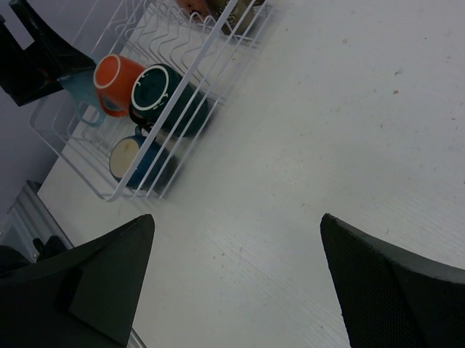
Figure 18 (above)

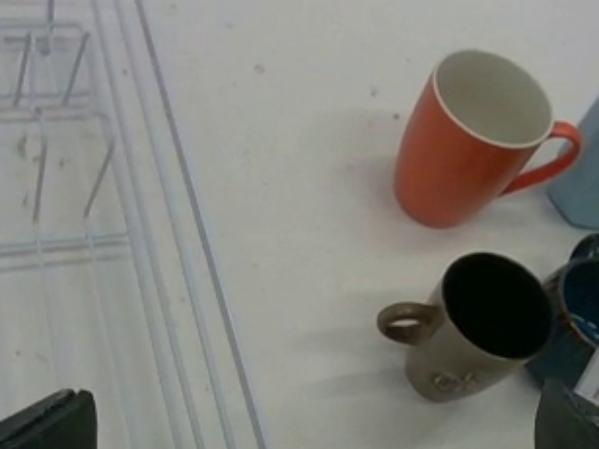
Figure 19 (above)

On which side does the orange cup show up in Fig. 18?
left

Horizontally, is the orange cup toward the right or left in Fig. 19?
right

